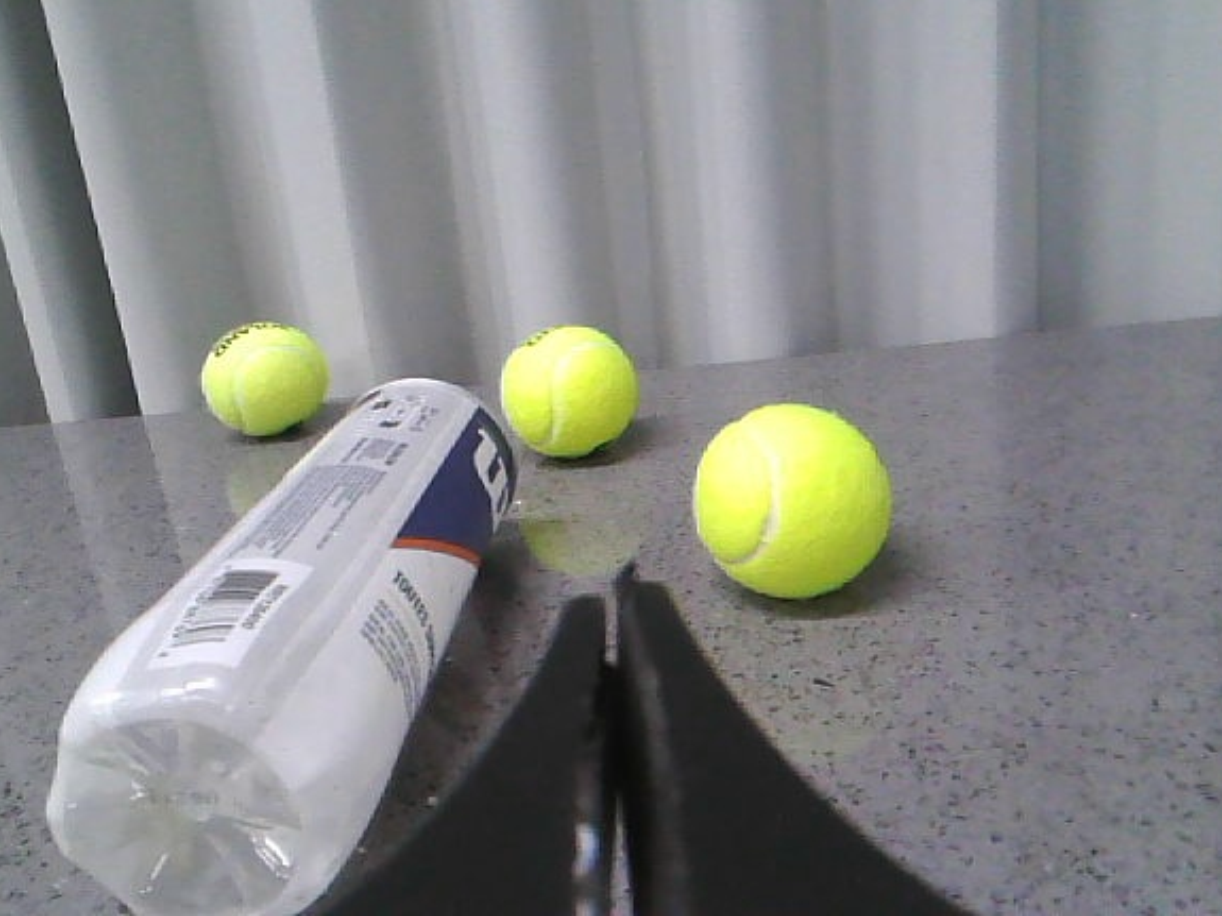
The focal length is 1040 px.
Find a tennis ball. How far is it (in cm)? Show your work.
Location: (791, 502)
Edge pixels: (721, 430), (862, 571)
Span in the image = √((862 - 721)² + (571 - 430)²) = 199 px
Physical span ≈ 6.6 cm
Depth = focal length × physical span / span in the image = 1040 × 6.6 / 199 = 34.5 cm
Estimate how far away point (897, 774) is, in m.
0.270
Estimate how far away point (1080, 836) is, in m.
0.244
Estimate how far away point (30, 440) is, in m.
0.663
